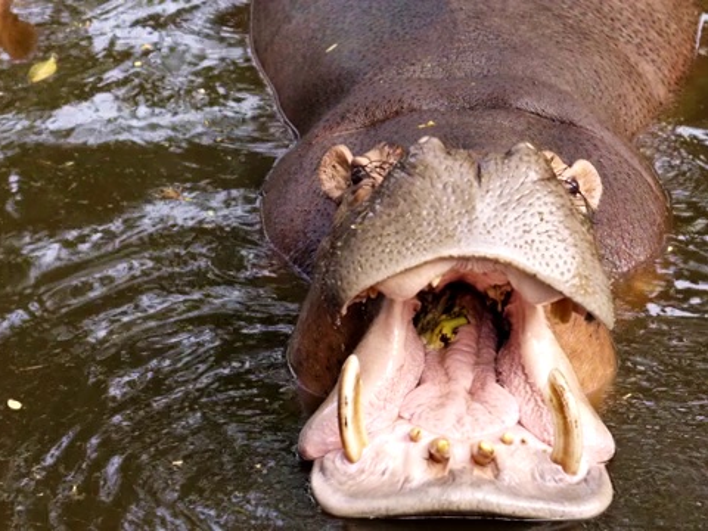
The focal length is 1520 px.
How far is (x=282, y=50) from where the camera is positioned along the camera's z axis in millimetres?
7484

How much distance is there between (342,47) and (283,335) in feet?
6.52

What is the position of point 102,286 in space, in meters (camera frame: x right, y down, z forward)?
(-0.94, 0.08, 5.71)

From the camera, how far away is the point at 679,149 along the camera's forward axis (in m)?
6.85

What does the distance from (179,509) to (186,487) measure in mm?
119

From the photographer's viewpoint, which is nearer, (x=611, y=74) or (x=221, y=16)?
(x=611, y=74)

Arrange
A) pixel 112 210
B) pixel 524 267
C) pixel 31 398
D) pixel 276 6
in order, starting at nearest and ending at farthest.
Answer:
1. pixel 524 267
2. pixel 31 398
3. pixel 112 210
4. pixel 276 6

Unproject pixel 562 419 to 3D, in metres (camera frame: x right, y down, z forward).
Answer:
(0.56, 0.41, 4.05)

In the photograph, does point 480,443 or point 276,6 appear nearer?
point 480,443

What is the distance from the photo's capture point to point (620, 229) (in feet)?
19.0

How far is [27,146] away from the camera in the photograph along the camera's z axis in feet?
22.4

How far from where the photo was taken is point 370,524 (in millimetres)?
4223

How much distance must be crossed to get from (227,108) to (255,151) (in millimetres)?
503

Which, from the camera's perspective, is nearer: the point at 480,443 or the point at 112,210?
the point at 480,443

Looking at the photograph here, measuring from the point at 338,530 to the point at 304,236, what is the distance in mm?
1882

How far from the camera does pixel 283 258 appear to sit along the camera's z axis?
5.95 meters

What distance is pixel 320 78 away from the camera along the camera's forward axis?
7.00 meters

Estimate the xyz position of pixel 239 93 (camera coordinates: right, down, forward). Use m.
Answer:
(-0.56, -0.84, 7.48)

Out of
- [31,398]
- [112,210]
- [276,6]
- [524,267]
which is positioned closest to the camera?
[524,267]

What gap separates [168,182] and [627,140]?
6.53ft

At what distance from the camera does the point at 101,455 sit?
4.65 m

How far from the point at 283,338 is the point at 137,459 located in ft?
3.09

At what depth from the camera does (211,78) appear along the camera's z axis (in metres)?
7.59
